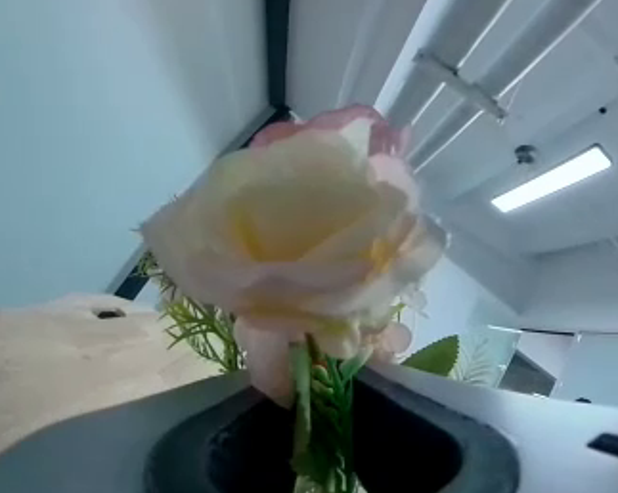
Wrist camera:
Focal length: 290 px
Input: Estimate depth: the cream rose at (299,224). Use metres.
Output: Around 0.092 m
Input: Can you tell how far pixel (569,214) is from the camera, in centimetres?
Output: Around 262.4 cm
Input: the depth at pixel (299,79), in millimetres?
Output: Around 1206 mm
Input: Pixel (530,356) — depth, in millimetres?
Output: Around 3377 mm
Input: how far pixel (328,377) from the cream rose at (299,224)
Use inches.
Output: Around 2.2 in
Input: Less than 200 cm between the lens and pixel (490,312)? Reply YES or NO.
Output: NO
